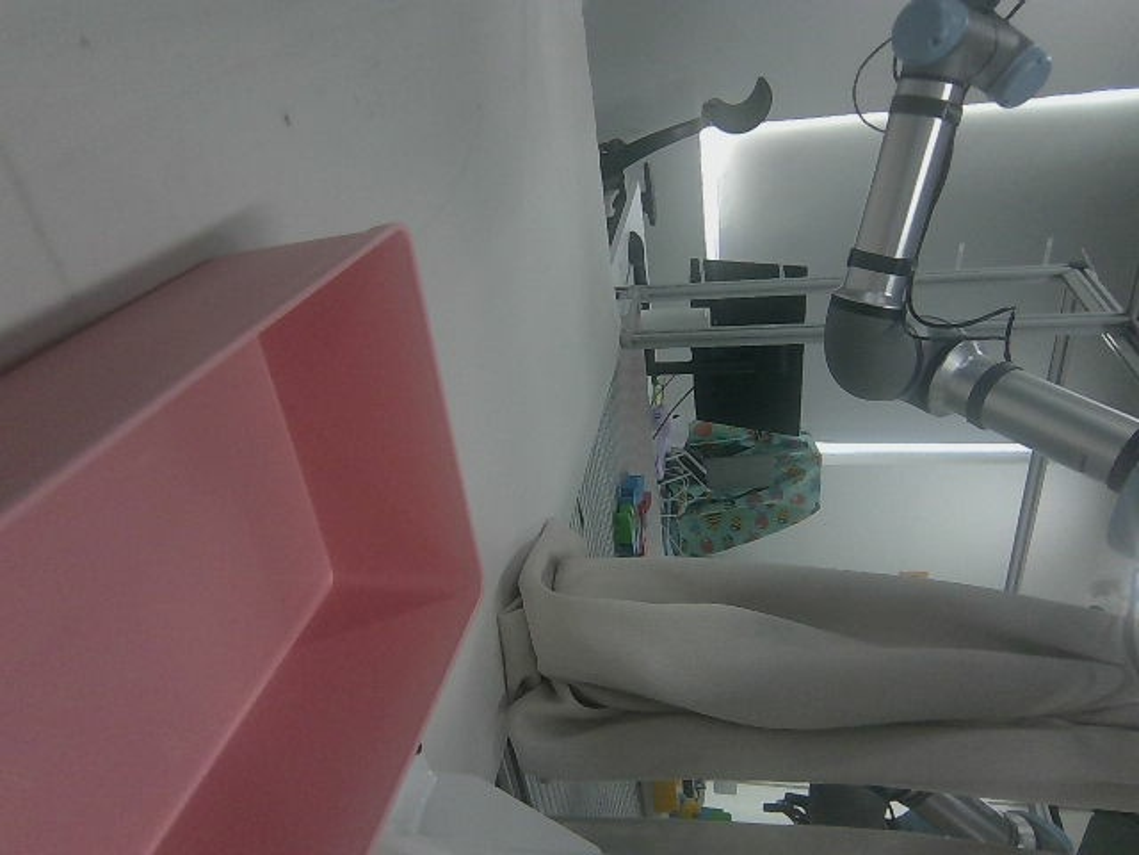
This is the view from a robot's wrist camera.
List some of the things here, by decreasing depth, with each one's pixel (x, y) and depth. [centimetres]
1. beige cloth: [618, 668]; 81.5 cm
2. pink plastic box: [241, 578]; 43.9 cm

